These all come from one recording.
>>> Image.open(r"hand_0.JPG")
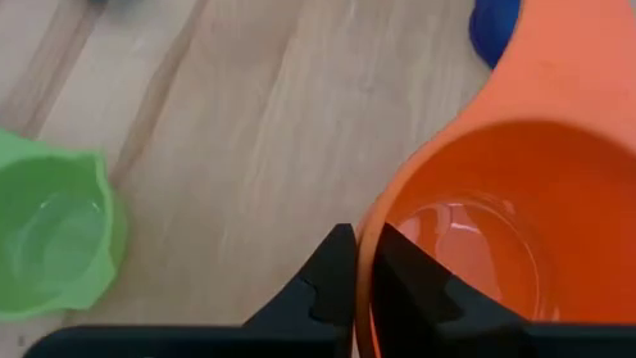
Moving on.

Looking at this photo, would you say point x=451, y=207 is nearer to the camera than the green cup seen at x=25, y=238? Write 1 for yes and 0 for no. 1
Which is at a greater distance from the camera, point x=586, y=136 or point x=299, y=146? Point x=299, y=146.
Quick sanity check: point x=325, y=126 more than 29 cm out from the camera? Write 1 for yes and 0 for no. 0
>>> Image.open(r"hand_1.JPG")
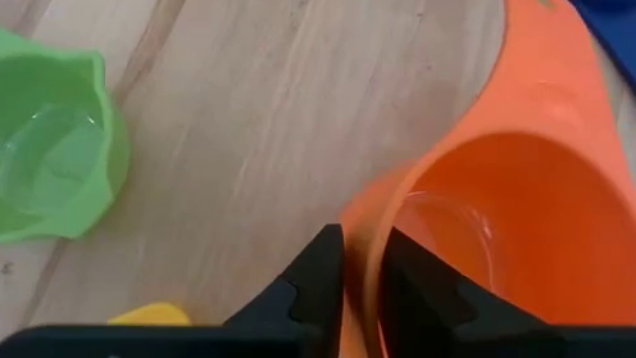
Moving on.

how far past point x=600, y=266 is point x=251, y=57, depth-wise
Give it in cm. 4.2 cm.
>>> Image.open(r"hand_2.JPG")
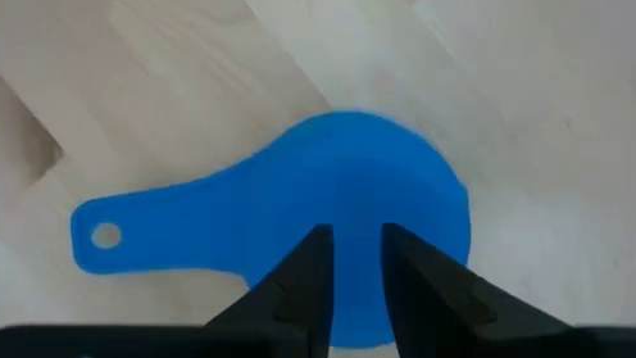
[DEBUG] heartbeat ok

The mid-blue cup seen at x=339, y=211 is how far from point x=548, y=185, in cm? 9.8 cm.
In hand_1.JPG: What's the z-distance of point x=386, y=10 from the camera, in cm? 17.1 cm.
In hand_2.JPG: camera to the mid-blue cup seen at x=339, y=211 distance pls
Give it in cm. 12.1 cm.
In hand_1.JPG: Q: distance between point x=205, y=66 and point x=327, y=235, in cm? 9.5 cm.
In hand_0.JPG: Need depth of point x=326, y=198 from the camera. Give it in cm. 18.9 cm.
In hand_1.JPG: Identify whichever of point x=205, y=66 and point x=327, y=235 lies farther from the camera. Point x=205, y=66.
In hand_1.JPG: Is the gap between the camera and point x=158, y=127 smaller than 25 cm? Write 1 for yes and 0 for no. 1
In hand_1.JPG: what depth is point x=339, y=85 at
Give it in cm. 16.3 cm.
